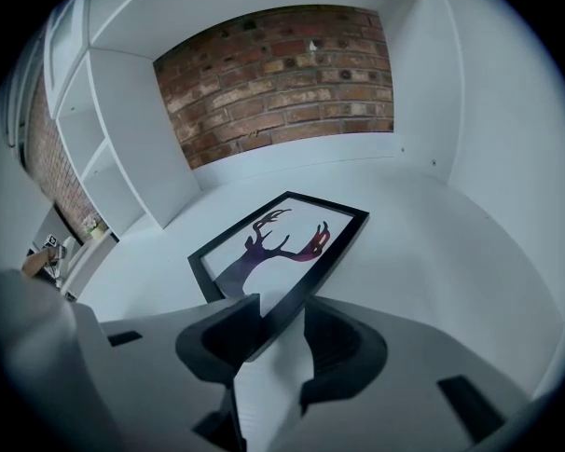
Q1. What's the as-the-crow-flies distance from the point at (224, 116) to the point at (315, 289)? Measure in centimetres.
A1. 55.7 cm.

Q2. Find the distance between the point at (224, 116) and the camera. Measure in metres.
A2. 0.391 m.

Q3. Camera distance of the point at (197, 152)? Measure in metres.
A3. 0.460 m.

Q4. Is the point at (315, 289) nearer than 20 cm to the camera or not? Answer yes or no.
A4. Yes.

